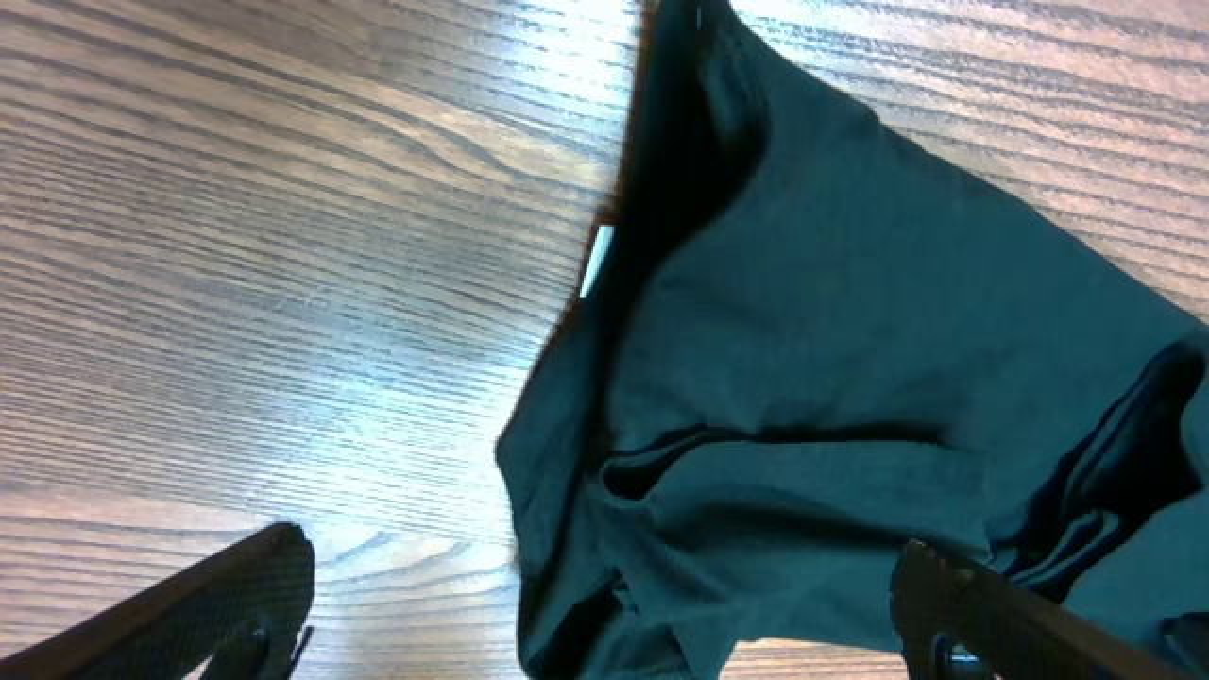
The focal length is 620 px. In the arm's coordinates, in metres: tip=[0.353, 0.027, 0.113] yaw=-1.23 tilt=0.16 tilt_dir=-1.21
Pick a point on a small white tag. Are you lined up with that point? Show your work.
Small white tag: pixel (601, 238)
Spot straight below the gripper: (545, 284)
Gap right in the picture ~ 0.018 m
Gap up in the picture ~ 0.016 m
Picture right, in the arm's axes = (cos(yaw), sin(yaw)) = (cos(-1.23), sin(-1.23)) = (0.334, -0.942)
Picture up, in the arm's axes = (-sin(yaw), cos(yaw)) = (0.942, 0.334)
Move = gap right * picture right + gap up * picture up = 0.018 * (0.334, -0.942) + 0.016 * (0.942, 0.334) = (0.021, -0.012) m
Goal = tip + move = (0.353, 0.027) + (0.021, -0.012) = (0.374, 0.015) m
Length of the move = sqrt(0.021**2 + (-0.012)**2) = 0.024 m
Lined up (within 0.02 m)? 0.024 >= 0.02, so no
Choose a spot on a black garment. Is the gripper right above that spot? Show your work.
Black garment: pixel (858, 369)
Spot straight below the gripper: (545, 284)
Gap right in the picture ~ 0.119 m
Gap up in the picture ~ -0.040 m
Picture right, in the arm's axes = (cos(yaw), sin(yaw)) = (cos(-1.23), sin(-1.23)) = (0.334, -0.942)
Picture up, in the arm's axes = (-sin(yaw), cos(yaw)) = (0.942, 0.334)
Move = gap right * picture right + gap up * picture up = 0.119 * (0.334, -0.942) + (-0.040) * (0.942, 0.334) = (0.002, -0.125) m
Goal = tip + move = (0.353, 0.027) + (0.002, -0.125) = (0.355, -0.098) m
Length of the move = sqrt(0.002**2 + (-0.125)**2) = 0.125 m
Lined up (within 0.02 m)? 0.125 >= 0.02, so no
